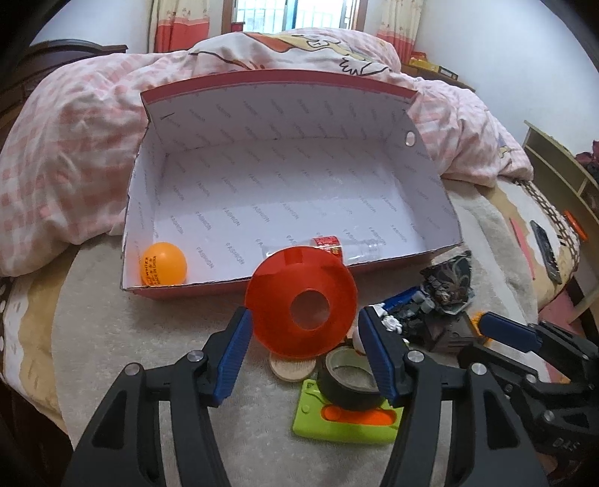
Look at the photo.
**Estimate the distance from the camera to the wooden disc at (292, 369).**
0.134 m.

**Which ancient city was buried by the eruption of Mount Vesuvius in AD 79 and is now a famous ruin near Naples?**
Pompeii

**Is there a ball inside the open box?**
Yes, there is an orange ball in the box.

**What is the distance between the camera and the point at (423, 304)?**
0.146 m.

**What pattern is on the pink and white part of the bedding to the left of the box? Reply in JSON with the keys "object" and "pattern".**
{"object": "bedding", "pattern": "checked"}

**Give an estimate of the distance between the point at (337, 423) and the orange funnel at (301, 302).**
0.081 m.

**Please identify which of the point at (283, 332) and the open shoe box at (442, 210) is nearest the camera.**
The point at (283, 332).

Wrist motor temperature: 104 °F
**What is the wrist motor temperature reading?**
104 °F

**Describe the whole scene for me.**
An open box with a white printed lining sits on a bed, with an orange ball and a clear item with a red label inside it. In front of it are a red-orange ring-shaped object, a roll of tape, a green and orange item and some dark clutter, with black and blue gripper fingers reaching in from below. Behind the box are pink and white bedding, a window and curtains.

